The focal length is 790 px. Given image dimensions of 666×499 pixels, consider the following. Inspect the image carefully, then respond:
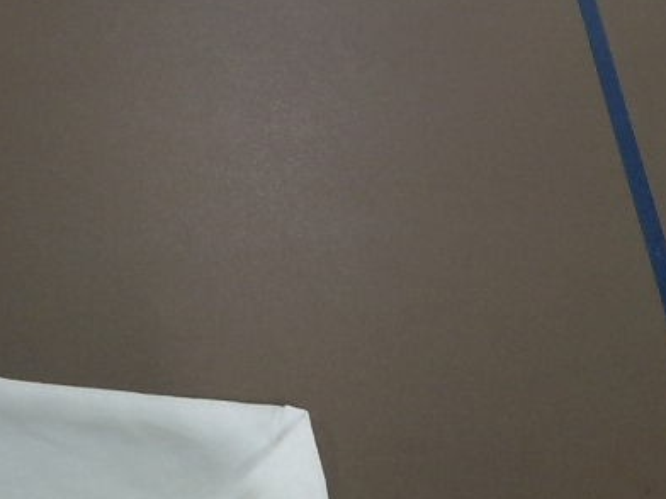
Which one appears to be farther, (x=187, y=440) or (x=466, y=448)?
(x=466, y=448)

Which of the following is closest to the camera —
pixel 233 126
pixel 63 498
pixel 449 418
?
pixel 63 498

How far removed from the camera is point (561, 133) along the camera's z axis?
363 millimetres

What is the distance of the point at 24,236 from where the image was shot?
0.280 m

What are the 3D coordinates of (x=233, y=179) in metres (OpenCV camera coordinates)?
(-0.040, -0.028, 0.312)

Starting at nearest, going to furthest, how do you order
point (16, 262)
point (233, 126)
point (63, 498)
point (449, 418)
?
point (63, 498), point (16, 262), point (449, 418), point (233, 126)

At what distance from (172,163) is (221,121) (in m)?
0.029

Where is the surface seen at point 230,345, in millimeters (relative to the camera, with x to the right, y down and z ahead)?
(-38, 35, 286)

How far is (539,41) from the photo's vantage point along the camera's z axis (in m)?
0.380

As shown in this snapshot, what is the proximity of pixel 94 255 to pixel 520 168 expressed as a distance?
18.5cm

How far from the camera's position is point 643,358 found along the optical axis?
0.330m

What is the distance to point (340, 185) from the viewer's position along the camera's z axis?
12.73 inches

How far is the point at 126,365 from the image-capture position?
27.3 cm

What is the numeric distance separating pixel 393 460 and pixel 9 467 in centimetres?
13.3

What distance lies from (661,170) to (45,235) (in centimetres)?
27.0

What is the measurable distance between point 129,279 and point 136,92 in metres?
0.081

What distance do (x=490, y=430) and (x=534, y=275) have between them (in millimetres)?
69

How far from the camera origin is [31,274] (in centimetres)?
27.6

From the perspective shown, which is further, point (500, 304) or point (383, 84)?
point (383, 84)

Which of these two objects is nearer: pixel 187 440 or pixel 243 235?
pixel 187 440

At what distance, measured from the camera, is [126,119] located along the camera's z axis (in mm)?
309

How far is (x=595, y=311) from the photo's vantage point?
33.3 cm

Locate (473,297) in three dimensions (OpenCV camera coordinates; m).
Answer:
(0.056, 0.019, 0.320)
